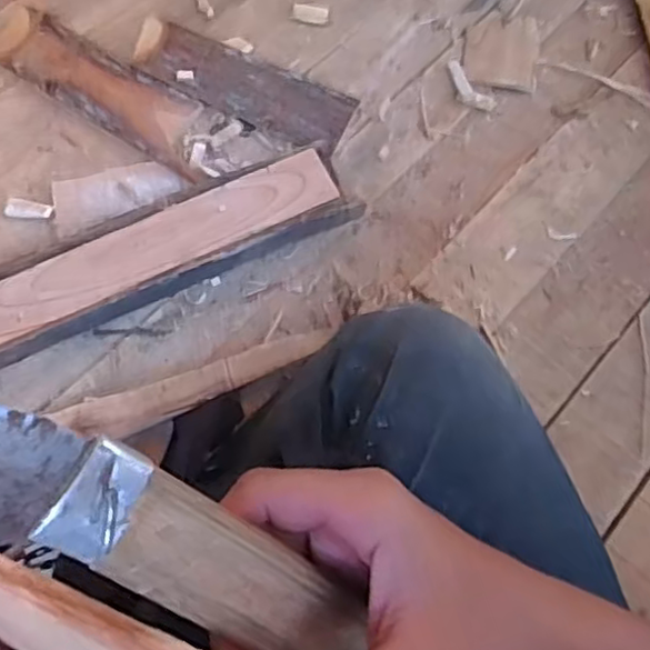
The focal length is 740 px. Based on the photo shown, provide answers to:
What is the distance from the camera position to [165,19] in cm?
82.1

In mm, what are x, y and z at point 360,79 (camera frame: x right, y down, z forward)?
(40, -280, 807)

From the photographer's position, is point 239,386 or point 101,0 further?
point 101,0

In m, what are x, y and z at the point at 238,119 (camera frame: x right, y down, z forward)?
(-0.093, -0.222, 0.768)

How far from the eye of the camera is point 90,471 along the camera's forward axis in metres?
0.198

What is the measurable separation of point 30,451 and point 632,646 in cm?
21.2

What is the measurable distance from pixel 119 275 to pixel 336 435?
0.915 feet

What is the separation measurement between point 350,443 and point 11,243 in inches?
17.01

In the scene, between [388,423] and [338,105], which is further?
[338,105]

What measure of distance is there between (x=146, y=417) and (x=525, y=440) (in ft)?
1.063

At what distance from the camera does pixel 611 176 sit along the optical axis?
2.528 feet

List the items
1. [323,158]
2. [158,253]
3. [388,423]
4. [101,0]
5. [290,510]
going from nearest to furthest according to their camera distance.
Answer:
[290,510], [388,423], [158,253], [323,158], [101,0]

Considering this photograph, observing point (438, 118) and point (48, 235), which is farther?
point (438, 118)

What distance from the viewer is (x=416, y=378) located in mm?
479

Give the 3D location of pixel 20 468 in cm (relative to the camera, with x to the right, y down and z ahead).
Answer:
(-7.7, 3.5, 19.2)

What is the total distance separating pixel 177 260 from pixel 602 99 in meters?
0.509

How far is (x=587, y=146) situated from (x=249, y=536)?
0.683m

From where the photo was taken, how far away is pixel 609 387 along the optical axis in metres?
0.697

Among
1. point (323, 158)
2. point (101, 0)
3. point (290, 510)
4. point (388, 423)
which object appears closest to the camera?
point (290, 510)

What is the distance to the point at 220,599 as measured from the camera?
0.230 meters

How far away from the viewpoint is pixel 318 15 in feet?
2.705

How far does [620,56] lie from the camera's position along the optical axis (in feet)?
2.726

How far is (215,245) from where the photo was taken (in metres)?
0.663
